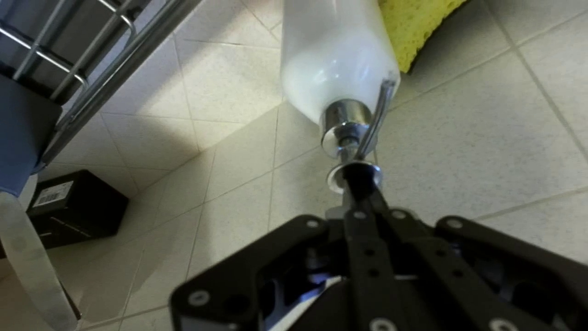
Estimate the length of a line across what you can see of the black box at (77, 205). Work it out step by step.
Physical span ≈ 10.9 cm
Edges: (71, 173), (84, 241)
Span in the image = √((84 - 71)² + (241 - 173)²) = 69 px
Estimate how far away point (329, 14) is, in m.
0.192
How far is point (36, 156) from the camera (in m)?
0.288
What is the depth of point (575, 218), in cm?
15.8
